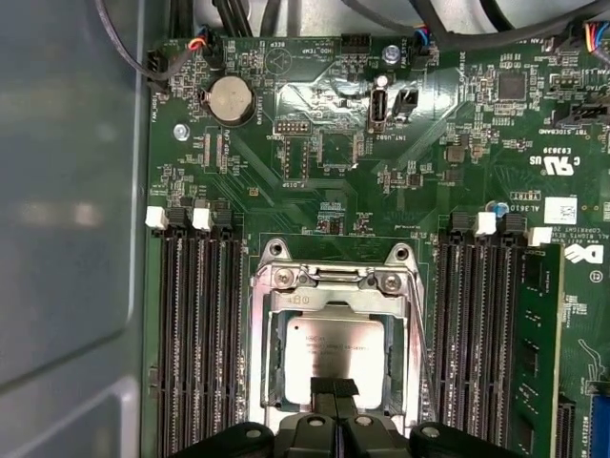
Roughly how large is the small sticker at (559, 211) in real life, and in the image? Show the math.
Real span ~ 1.3 cm
Edges: (544, 211), (576, 211)
Span in the image = 576 - 544 = 32 px
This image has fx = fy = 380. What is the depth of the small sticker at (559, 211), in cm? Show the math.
Distance from the camera = focal length * real span / span in the image = 380 * 1.3 / 32 = 15.4 cm
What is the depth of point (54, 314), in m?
0.12
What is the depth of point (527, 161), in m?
0.16
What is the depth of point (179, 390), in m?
0.17
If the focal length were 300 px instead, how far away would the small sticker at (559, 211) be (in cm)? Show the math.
Distance from the camera = focal length * real span / span in the image = 300 * 1.3 / 32 = 12.2 cm
